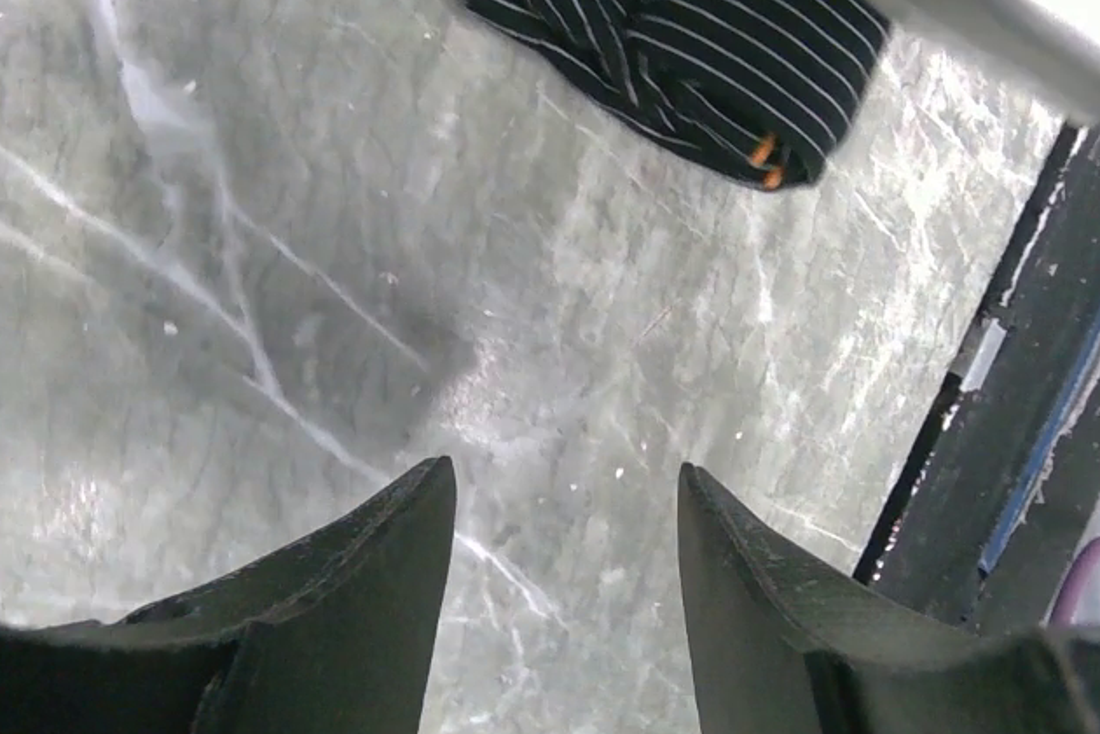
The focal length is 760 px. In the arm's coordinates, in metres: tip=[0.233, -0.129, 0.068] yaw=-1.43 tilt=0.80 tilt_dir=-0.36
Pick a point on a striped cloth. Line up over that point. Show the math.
Striped cloth: at (720, 53)
Where the gripper would land: (474, 411)
Gap right in the image ≈ 0.048 m
Gap up in the image ≈ 0.088 m
Image right, in the arm's axes = (cos(yaw), sin(yaw)) = (cos(-1.43), sin(-1.43)) = (0.140, -0.990)
Image up, in the arm's axes = (-sin(yaw), cos(yaw)) = (0.990, 0.140)
Move = gap right * image right + gap up * image up = 0.048 * (0.140, -0.990) + 0.088 * (0.990, 0.140) = (0.094, -0.035) m
New position = tip + move = (0.233, -0.129) + (0.094, -0.035) = (0.327, -0.164) m
Length of the move = sqrt(0.094^2 + (-0.035)^2) = 0.100 m
Lined up before the move (within 0.02 m)? 0.100 >= 0.02, so no
